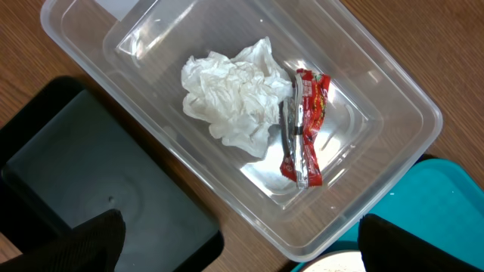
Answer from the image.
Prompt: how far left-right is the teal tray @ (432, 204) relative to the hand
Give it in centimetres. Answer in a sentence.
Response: Centering the tool tip on the teal tray calls for a sideways translation of 25.3 cm to the right.

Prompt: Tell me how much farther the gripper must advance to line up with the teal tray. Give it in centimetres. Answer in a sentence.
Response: The axial distance from the jaws to the teal tray is 18.1 cm.

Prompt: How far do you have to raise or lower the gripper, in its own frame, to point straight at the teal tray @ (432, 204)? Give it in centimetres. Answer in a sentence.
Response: The TCP, moving up or down in gripper coordinates to center on the teal tray @ (432, 204), needs to go 15.2 cm down.

